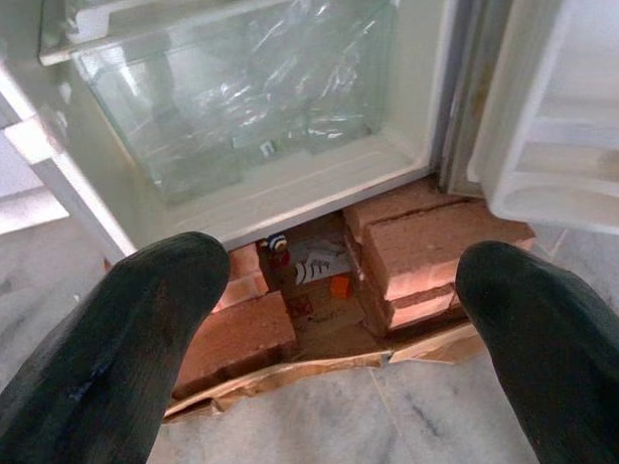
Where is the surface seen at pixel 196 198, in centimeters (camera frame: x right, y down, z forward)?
(-16.1, -4.7, 58.9)

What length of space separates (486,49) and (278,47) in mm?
229

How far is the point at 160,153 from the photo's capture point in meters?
0.538

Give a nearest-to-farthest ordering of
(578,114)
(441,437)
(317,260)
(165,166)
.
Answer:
(578,114)
(165,166)
(441,437)
(317,260)

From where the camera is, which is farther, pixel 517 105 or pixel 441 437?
pixel 441 437

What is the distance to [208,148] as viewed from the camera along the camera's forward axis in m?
0.556

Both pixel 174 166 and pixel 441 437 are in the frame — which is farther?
pixel 441 437

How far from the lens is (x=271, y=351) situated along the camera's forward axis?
65.4 cm

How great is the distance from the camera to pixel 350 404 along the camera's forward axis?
66.5 cm

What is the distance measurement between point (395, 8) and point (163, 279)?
0.529 meters

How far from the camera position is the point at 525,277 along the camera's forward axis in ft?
0.255

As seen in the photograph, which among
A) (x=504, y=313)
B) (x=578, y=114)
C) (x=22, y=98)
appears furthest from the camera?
(x=578, y=114)

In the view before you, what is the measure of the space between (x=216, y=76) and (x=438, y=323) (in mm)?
493

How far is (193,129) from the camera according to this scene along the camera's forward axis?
0.528 meters

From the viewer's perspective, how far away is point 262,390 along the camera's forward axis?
67.2 centimetres

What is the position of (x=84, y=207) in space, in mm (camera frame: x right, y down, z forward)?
(-230, -25, 420)

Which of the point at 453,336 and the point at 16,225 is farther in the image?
the point at 16,225

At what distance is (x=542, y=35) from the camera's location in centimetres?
33.6

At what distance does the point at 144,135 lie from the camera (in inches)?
20.23

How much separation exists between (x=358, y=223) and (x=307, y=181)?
0.103 m

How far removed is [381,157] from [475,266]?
0.536m

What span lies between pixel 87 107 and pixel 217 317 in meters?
0.373

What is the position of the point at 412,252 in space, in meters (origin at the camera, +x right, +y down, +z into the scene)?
(0.142, 0.028, 0.573)
